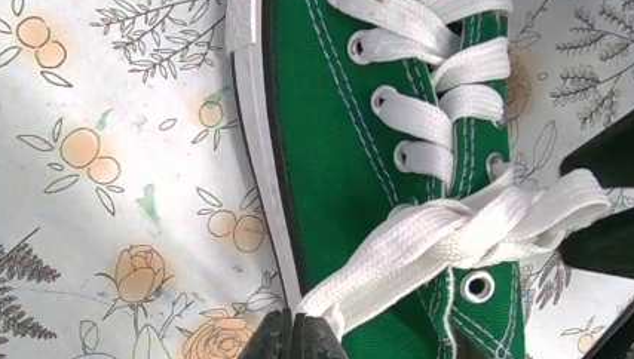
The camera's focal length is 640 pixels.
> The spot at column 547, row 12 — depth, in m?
Roughly 0.263 m from the viewpoint.
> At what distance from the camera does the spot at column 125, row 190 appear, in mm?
Maybe 207 mm.
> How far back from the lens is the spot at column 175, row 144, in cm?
It's 21.2 cm away.
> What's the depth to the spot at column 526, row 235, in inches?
Estimated at 6.3 in.
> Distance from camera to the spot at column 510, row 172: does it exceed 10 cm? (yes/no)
yes
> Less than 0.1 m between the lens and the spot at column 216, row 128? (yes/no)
no
